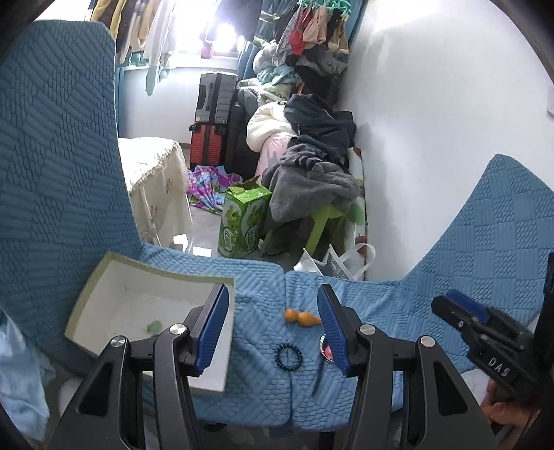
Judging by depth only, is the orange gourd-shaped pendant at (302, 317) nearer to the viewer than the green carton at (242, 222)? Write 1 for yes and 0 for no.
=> 1
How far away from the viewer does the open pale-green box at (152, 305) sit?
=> Estimated at 13.8 inches.
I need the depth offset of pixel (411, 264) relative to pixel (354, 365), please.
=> That's about 21.8 inches.
